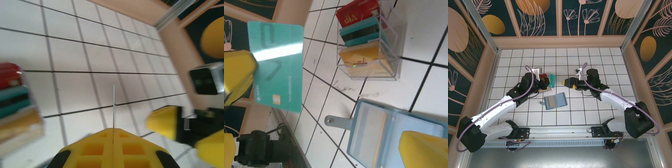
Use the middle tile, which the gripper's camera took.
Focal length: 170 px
You point straight at the teal credit card @ 278,67 after moving 0.03 metres left and 0.01 metres up.
Along where the gripper points, the separation between its tips and the teal credit card @ 278,67 is 0.08 metres.
